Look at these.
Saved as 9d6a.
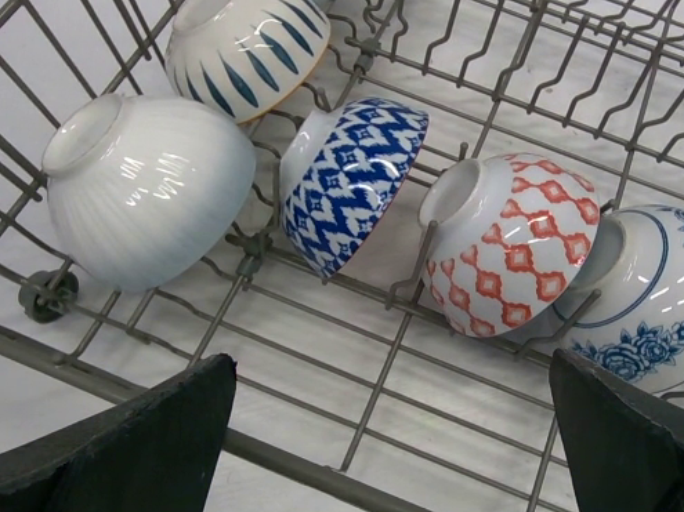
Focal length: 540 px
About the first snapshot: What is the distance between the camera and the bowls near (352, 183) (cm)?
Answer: 27.4
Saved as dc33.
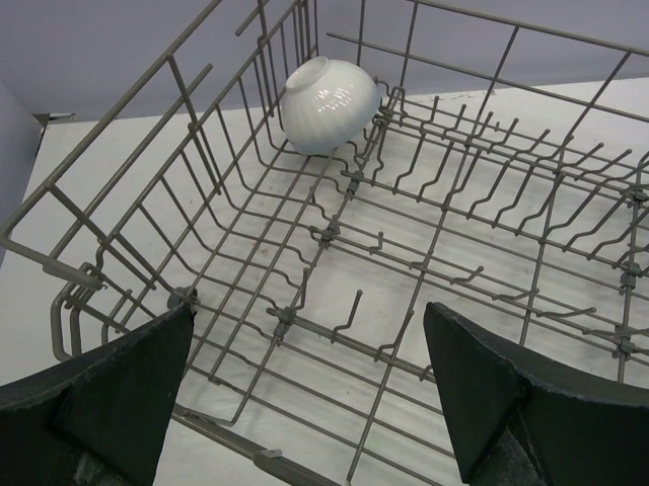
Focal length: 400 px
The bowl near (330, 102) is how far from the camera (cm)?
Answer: 41.3
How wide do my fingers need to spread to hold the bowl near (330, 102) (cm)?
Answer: 11.2
